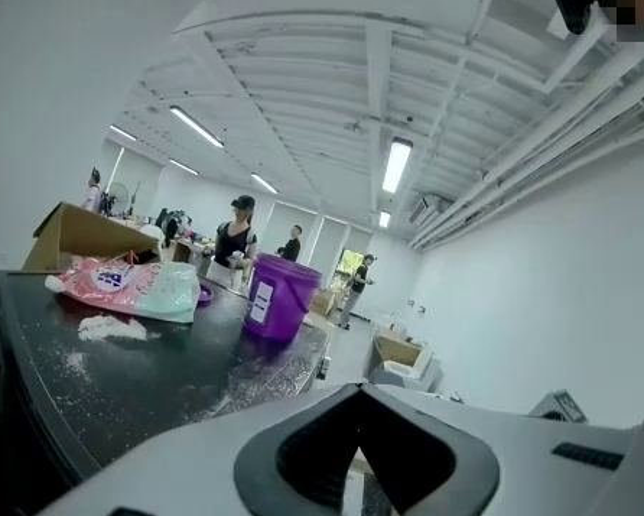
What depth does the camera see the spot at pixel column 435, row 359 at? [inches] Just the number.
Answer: 82
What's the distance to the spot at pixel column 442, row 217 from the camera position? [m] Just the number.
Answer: 2.87
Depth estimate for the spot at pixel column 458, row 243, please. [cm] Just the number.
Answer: 311
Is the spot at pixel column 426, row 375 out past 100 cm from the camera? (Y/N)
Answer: Y
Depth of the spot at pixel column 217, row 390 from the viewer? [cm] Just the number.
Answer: 24
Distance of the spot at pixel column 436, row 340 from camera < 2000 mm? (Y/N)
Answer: N
